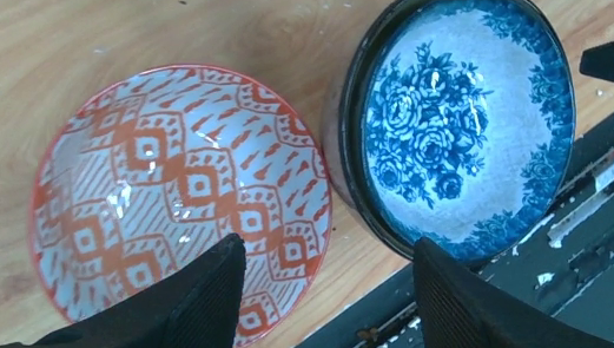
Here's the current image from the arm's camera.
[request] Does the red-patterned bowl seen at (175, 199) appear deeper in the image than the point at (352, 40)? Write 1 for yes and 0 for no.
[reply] 0
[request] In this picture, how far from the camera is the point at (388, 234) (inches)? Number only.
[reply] 8.5
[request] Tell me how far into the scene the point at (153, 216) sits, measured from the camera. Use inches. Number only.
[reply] 9.4
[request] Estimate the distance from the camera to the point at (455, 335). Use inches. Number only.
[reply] 3.9
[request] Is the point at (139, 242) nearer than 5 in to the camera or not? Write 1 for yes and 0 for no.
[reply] 0
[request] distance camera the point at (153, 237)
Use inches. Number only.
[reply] 9.4
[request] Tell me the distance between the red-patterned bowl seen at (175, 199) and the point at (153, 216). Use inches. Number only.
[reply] 0.5
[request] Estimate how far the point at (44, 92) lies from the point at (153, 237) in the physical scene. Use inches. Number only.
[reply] 3.9
